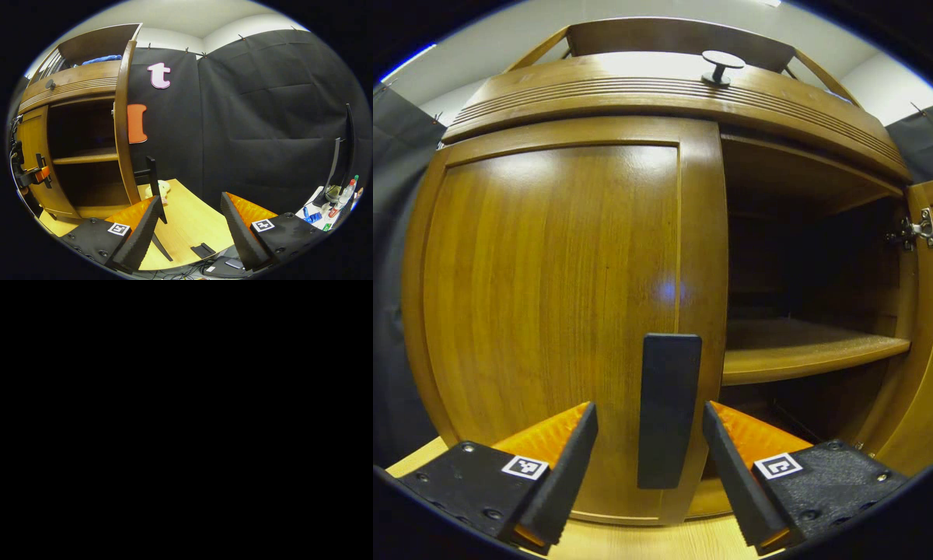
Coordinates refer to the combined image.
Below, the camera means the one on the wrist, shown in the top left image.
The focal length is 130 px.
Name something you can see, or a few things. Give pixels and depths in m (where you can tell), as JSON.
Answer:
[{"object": "small plush toy", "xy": [164, 186], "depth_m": 0.806}, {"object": "white side table", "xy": [319, 224]}, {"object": "light wooden table", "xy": [186, 226], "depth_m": 0.433}]

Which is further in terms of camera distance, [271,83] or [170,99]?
[170,99]

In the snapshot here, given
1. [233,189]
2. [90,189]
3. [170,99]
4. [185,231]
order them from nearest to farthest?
[185,231] → [90,189] → [233,189] → [170,99]

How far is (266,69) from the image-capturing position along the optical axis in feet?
1.898

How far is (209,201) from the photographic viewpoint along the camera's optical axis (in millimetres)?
1110

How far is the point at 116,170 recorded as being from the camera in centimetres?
79.1

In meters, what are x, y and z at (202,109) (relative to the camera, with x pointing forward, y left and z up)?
(1.195, -0.155, 0.335)

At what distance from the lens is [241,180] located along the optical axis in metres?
0.815

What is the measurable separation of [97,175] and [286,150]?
4.170ft

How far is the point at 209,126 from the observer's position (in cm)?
111.2

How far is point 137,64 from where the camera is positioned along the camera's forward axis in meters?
0.892

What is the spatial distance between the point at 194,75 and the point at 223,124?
672mm

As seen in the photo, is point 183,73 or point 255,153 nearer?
point 255,153

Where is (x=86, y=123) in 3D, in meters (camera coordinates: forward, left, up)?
(0.640, 0.681, 0.133)

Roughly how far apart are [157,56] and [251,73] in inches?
35.62

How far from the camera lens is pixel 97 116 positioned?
2.217ft

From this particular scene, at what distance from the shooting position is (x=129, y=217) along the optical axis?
8.2 cm

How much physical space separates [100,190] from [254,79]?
4.525ft
